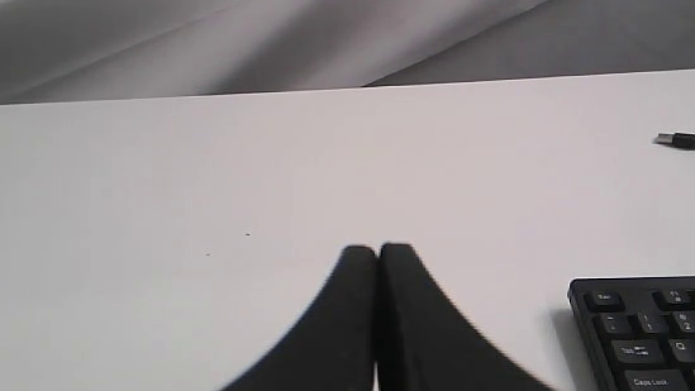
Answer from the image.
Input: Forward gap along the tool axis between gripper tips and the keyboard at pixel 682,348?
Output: 164mm.
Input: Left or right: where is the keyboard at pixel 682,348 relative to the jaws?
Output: Right.
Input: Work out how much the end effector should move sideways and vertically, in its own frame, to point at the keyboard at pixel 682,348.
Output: Right 156mm / down 136mm.
